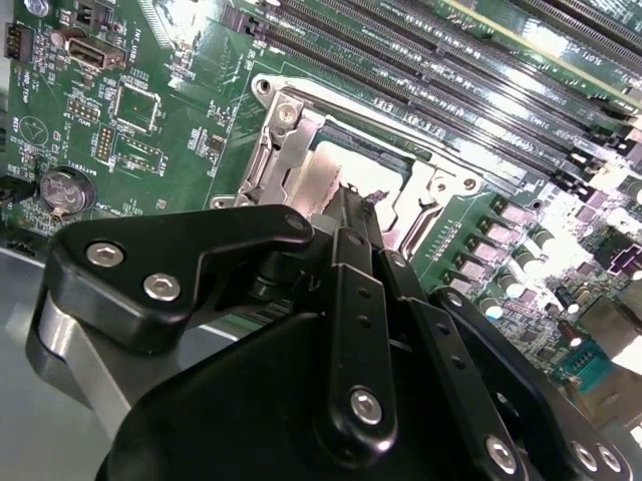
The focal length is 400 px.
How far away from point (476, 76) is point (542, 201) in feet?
0.208

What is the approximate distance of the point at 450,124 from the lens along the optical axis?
156 mm

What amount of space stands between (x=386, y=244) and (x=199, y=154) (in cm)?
9.0

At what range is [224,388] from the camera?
2.52 inches

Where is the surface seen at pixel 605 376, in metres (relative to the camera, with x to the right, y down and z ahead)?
(0.145, 0.070, 0.199)

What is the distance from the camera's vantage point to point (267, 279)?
0.108m

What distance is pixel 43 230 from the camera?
0.630 feet

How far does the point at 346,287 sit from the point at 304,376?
0.083 ft

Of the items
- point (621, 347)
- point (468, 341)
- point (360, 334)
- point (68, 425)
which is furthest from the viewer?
point (621, 347)

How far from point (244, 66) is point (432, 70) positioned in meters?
0.072

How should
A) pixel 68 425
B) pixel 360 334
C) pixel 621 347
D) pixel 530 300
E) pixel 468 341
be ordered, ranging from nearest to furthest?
1. pixel 360 334
2. pixel 468 341
3. pixel 68 425
4. pixel 621 347
5. pixel 530 300

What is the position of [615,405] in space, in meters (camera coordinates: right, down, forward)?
(0.143, 0.081, 0.190)

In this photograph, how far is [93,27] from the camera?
0.142m

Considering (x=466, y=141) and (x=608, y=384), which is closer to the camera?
(x=466, y=141)

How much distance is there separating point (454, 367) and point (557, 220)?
0.126 meters

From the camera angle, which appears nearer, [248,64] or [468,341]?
[468,341]

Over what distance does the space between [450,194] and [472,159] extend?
1.7 centimetres

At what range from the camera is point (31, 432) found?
0.134 metres

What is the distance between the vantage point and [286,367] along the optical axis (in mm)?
73

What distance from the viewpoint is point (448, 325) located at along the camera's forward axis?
0.097 metres

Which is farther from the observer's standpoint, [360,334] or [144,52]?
[144,52]

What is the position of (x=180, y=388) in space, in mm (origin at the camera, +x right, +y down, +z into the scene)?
(-22, 23, 61)

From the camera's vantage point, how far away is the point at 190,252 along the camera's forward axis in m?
0.083
